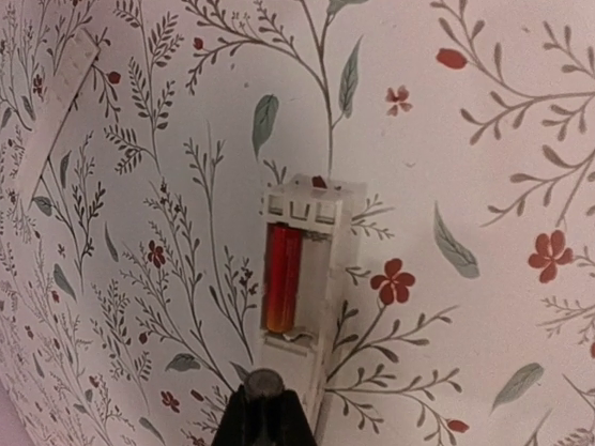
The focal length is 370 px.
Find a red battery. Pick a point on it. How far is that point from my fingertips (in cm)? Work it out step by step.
Where the fingertips would meet: pixel (263, 405), depth ≈ 9.4 cm
Red battery: pixel (284, 254), depth ≈ 13.0 cm
Forward = object depth - fingertip depth = 13.0 - 9.4 = 3.6 cm
Right of the fingertips ≈ 0.8 cm
Down from the fingertips ≈ -4.0 cm
Distance = √(forward² + right² + down²) = √(3.6² + 0.8² + (-4.0)²) = 5.4 cm
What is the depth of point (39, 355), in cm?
31.2
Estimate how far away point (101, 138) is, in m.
0.196
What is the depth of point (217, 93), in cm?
15.4
